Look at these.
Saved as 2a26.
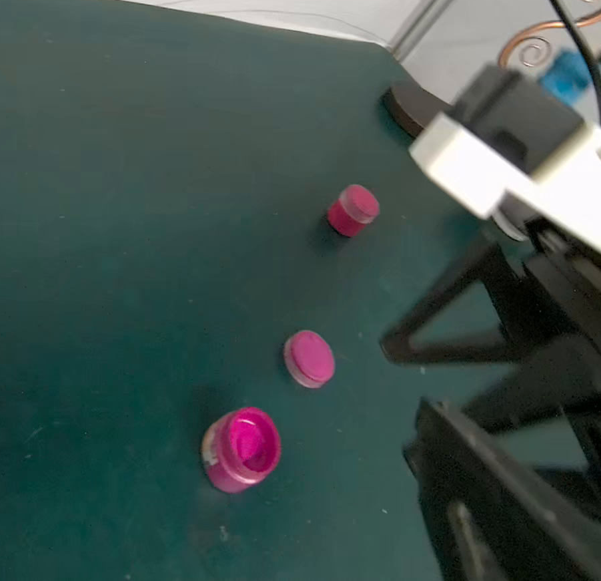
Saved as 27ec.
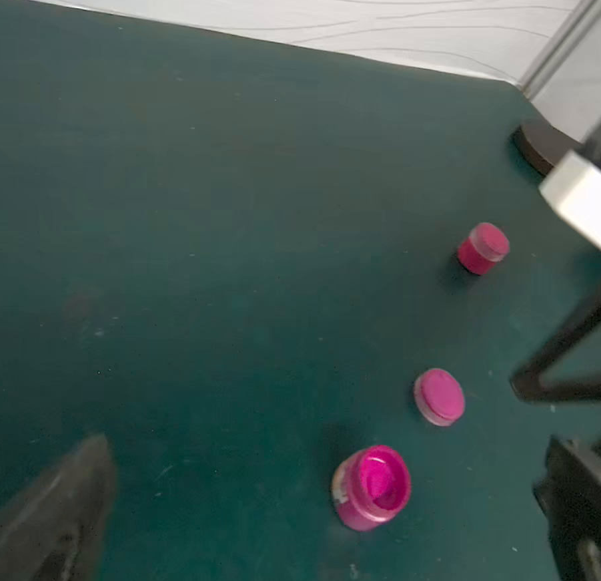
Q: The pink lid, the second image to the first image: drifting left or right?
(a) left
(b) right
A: a
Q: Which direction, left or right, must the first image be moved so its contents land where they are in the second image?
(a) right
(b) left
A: a
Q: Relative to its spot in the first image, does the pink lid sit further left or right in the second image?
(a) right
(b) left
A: a
